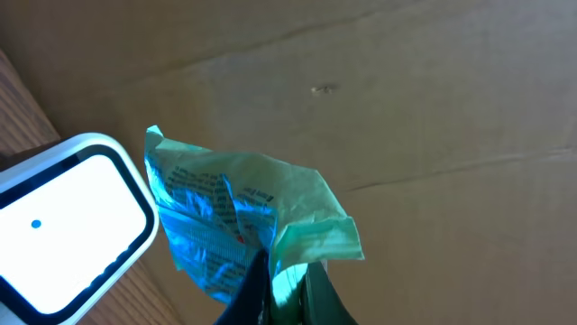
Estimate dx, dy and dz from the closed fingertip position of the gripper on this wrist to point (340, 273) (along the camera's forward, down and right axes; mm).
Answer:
(225, 89, 60)

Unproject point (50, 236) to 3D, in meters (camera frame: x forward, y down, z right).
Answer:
(0.150, 0.039, -0.122)

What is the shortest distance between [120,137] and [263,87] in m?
0.140

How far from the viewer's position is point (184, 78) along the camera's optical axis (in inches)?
9.43

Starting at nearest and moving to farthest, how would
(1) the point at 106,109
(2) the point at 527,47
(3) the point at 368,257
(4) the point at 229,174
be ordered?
(4) the point at 229,174 → (2) the point at 527,47 → (1) the point at 106,109 → (3) the point at 368,257

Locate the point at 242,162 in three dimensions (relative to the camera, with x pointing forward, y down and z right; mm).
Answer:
(105, 1, -15)

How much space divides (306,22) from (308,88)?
4.9 cm

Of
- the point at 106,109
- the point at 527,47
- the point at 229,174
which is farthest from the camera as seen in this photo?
the point at 106,109

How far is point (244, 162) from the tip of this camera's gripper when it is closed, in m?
0.038

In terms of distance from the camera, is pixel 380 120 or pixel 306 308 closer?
pixel 306 308

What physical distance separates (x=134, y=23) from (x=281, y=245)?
22.6cm

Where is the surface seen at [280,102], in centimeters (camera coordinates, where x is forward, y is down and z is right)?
(24.3, -4.9, -0.4)

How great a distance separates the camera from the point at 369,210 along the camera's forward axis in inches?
11.12

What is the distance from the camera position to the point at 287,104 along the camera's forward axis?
243 mm

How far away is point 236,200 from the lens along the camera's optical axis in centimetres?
9.6

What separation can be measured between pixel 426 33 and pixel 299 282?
21.1 cm

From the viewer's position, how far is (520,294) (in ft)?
1.048

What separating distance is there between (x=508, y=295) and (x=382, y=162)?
0.743 ft

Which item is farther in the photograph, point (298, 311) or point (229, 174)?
point (229, 174)

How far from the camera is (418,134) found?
0.808 ft

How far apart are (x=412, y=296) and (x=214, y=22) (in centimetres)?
34.2

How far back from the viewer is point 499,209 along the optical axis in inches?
10.78

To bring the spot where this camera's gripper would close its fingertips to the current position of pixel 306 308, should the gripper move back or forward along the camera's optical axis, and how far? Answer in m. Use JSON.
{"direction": "back", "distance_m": 0.023}

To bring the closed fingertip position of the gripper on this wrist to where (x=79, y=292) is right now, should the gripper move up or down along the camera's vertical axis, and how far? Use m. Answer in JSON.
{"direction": "down", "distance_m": 0.037}

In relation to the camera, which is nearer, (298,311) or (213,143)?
(298,311)

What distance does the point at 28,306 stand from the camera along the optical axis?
140 mm

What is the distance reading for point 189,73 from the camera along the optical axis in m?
0.237
